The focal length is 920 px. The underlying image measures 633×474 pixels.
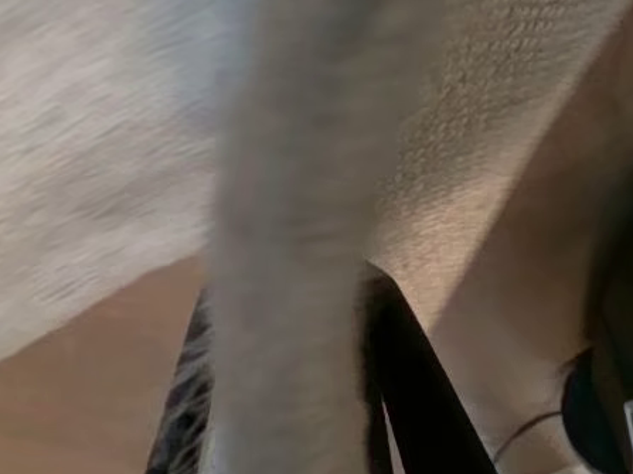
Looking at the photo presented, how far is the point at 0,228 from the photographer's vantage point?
1.234ft

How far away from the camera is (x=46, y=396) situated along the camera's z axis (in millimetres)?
525

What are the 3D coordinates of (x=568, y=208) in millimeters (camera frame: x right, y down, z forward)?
(154, -16, 591)

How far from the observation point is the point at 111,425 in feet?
1.947

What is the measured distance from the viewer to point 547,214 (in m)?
0.585

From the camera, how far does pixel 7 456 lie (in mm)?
576

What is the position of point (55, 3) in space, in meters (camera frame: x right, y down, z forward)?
(-0.084, -0.074, 0.293)

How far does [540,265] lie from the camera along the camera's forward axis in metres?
0.647

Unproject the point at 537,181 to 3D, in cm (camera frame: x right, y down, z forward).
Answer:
(12.5, -3.0, 55.0)

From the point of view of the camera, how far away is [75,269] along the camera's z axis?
1.388 ft

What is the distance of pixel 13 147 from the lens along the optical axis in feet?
1.113

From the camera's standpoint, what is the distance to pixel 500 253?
0.611m
